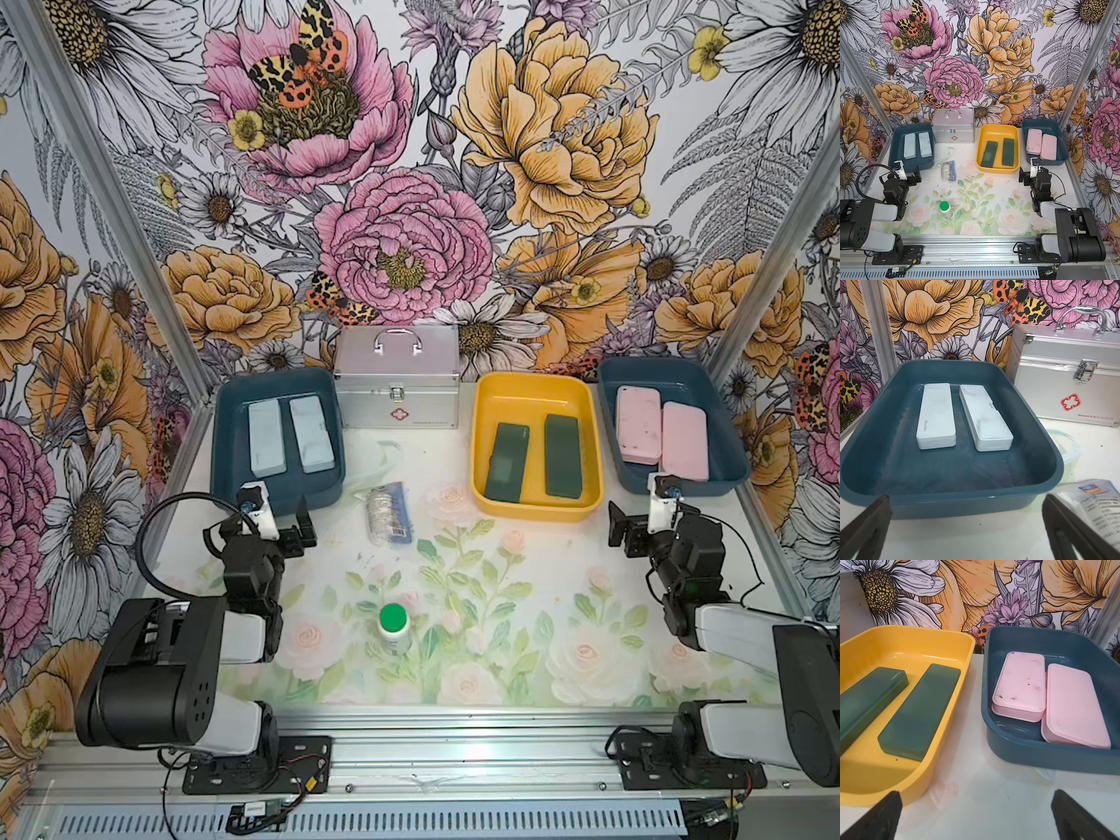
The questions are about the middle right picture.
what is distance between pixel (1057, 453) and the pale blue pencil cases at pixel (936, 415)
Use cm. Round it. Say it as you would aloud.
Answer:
twenty centimetres
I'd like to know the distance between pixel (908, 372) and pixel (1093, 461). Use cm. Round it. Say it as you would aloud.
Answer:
forty-two centimetres
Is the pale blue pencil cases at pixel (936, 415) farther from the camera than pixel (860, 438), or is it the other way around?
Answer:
the pale blue pencil cases at pixel (936, 415)
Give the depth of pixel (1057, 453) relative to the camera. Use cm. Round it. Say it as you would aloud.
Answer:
nineteen centimetres
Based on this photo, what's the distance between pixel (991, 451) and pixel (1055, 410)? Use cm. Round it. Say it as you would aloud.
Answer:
eighteen centimetres
